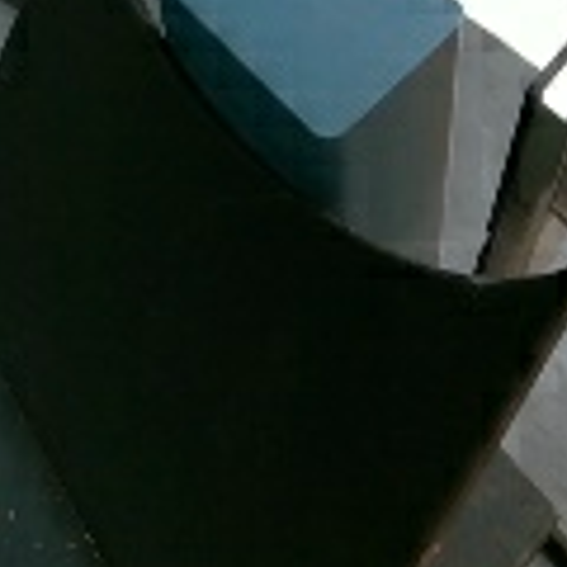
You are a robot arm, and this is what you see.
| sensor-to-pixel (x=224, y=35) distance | 122 mm |
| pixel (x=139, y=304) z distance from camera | 129 mm |
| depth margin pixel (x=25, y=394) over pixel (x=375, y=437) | 37 mm |
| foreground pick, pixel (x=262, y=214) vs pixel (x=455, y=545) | pixel (x=262, y=214) |
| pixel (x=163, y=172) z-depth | 129 mm |
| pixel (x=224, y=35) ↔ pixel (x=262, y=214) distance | 24 mm |
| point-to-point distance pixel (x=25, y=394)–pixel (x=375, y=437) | 72 mm |
